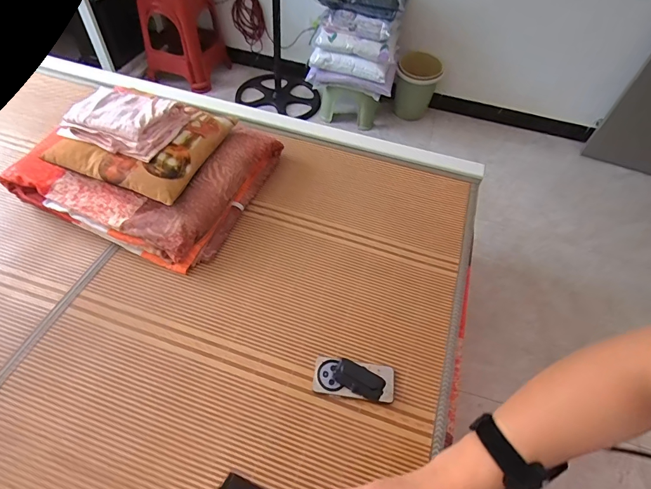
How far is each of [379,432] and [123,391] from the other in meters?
0.548

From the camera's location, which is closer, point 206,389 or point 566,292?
point 206,389

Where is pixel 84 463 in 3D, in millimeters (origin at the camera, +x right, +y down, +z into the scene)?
(-461, 419, 735)

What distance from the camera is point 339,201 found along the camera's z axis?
120.5 cm

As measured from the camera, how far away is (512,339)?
1.394 metres

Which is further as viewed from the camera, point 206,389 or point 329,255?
point 329,255

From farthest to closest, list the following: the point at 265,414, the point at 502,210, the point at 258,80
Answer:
the point at 258,80 → the point at 502,210 → the point at 265,414

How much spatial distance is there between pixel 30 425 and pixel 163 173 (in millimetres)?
613

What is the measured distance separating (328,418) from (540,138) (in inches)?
81.78

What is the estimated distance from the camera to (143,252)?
3.290ft

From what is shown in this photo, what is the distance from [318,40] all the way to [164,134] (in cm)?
144.5

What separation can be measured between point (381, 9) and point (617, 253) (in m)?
1.664

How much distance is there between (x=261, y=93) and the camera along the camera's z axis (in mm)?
2590

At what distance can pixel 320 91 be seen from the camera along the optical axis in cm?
242.4

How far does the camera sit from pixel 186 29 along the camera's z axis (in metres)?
2.355

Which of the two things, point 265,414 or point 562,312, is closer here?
point 265,414

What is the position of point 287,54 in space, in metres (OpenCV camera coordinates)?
(-0.257, -1.289, 2.618)

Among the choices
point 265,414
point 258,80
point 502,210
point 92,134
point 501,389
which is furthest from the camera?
point 258,80

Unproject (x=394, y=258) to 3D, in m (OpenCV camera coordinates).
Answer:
(0.193, 0.040, 1.077)

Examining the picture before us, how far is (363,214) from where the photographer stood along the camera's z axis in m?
1.175

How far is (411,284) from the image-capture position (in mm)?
1029

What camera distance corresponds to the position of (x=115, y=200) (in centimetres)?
102.2

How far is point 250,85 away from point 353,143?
1.561 metres
